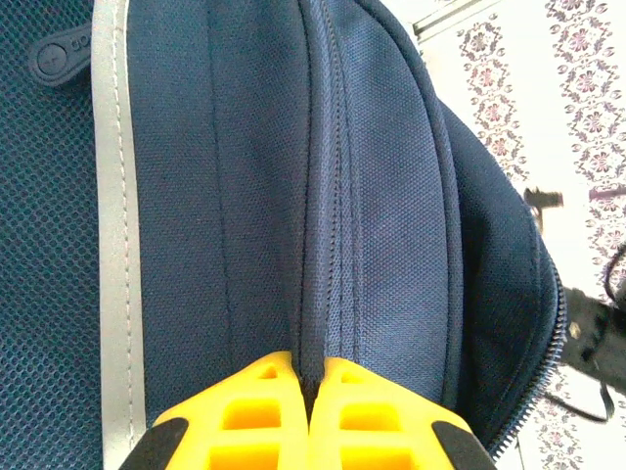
Seen from the camera, pixel [432, 358] lies at a depth of 11 cm.
The range from the camera to pixel [472, 106] is 67 cm.
In camera coordinates, pixel [331, 91] has a depth of 9 cm.
With pixel [283, 149] set to zero depth, pixel [492, 278] sits at 3 cm.
The image puts pixel [36, 87] at a depth of 13 cm.
The distance from pixel [472, 106] to pixel [622, 374] is 54 cm.
